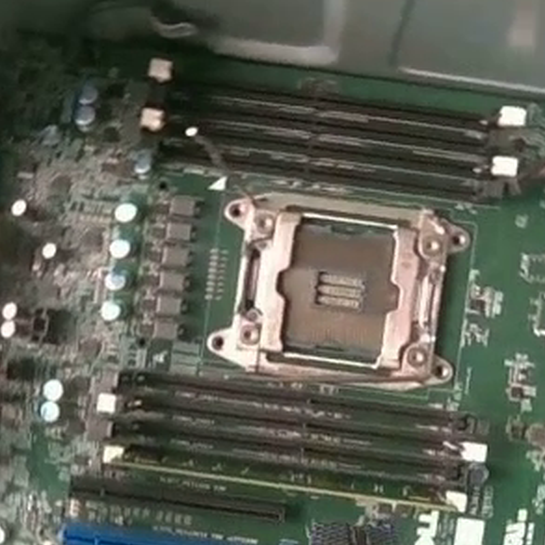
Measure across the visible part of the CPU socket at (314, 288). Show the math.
Physical size ≈ 8.3 cm
Opposite edges: (239, 281), (439, 302)
Size in the image = √((439 − 239)² + (302 − 281)²) = 201 px
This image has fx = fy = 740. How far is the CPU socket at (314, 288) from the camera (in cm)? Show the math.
Distance from the camera = focal length × physical size ÷ size in the image = 740 × 8.3 ÷ 201 = 30.6 cm
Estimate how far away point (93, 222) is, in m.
0.310
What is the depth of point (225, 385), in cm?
30.6
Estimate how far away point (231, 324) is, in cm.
31.0
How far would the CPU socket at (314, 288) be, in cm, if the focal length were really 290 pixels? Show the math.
Distance from the camera = focal length × physical size ÷ size in the image = 290 × 8.3 ÷ 201 = 12.0 cm
